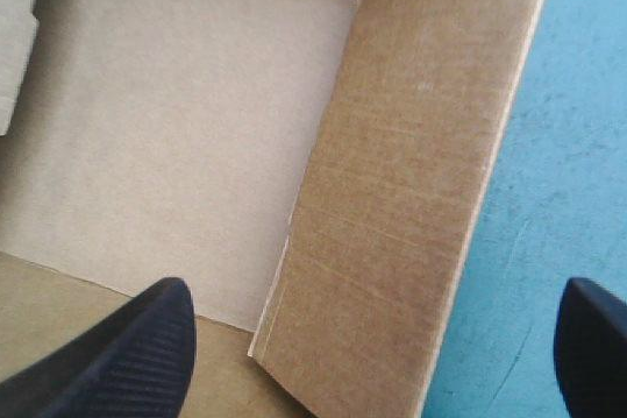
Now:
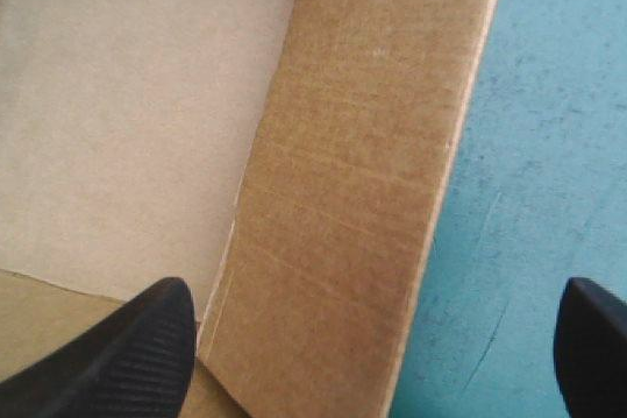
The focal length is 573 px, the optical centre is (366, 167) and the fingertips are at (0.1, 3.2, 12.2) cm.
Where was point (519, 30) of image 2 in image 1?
[549, 69]
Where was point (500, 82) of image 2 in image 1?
[530, 117]
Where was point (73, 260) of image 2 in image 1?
[137, 270]
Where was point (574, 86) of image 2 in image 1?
[599, 123]
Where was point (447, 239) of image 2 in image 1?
[477, 262]
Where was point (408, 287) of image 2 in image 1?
[446, 287]
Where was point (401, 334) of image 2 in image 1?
[440, 328]
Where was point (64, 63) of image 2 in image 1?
[134, 91]
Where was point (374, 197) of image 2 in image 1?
[417, 212]
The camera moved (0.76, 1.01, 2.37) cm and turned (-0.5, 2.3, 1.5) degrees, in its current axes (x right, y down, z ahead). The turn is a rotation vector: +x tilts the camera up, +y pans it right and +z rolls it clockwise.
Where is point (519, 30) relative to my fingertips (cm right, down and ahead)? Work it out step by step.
Match in image 1: (549, 69)
Lens distortion: small
With the camera's turn undone = (549, 69) rotated by (0.5, -2.3, -1.5) degrees = (522, 61)
Shift in y = 61 - 30 = 31 px
Pixels from centre = 61 - 167 = -106 px
Depth = (focal length * move down - pixels from centre * move ahead) / shift = (573 * 1.01 - (-106) * 2.37) / 31 = (578.73 - (-251.22)) / 31 = 829.95 / 31 = 26.8 cm
Right of the camera = (x - centre x) * depth / focal length = (519 - 366) * 26.8 / 573 = 7.2 cm
Down from the camera = (y - centre y) * depth / focal length = (30 - 167) * 26.8 / 573 = -6.4 cm
From the fingertips = (right, down, depth) - fingertips = (7.2, -6.4, 26.8) - (0.1, 3.2, 12.2) = (7.1, -9.6, 14.6) cm
Would closing now pinch that exact spot? no
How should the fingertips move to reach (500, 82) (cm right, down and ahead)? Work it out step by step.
Match in image 1: (530, 117)
Lens distortion: small
With the camera's turn undone = (530, 117) rotated by (0.5, -2.3, -1.5) degrees = (504, 109)
Shift in y = 109 - 82 = 27 px
Pixels from centre = 109 - 167 = -58 px
Depth = (focal length * move down - pixels from centre * move ahead) / shift = (573 * 1.01 - (-58) * 2.37) / 27 = (578.73 - (-137.46)) / 27 = 716.19 / 27 = 26.5 cm
Right of the camera = (x - centre x) * depth / focal length = (500 - 366) * 26.5 / 573 = 6.2 cm
Down from the camera = (y - centre y) * depth / focal length = (82 - 167) * 26.5 / 573 = -3.9 cm
From the fingertips = (right, down, depth) - fingertips = (6.2, -3.9, 26.5) - (0.1, 3.2, 12.2) = (6.1, -7.1, 14.3) cm
Would closing now pinch that exact spot? no
